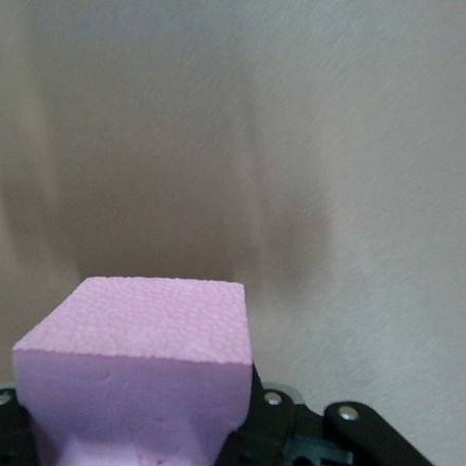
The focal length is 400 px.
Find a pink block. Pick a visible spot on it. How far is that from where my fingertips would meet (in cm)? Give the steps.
Where the fingertips would meet: pixel (156, 373), depth ≈ 16.4 cm
Pink block: pixel (133, 374), depth ≈ 9.7 cm
Forward = object depth - fingertip depth = 9.7 - 16.4 = -6.7 cm
Right of the fingertips ≈ -0.1 cm
Down from the fingertips ≈ -2.5 cm
Distance = sqrt(forward^2 + right^2 + down^2) = sqrt((-6.7)^2 + (-0.1)^2 + (-2.5)^2) = 7.2 cm
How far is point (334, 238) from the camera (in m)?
0.161
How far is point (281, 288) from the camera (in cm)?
16.9
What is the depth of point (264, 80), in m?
0.157
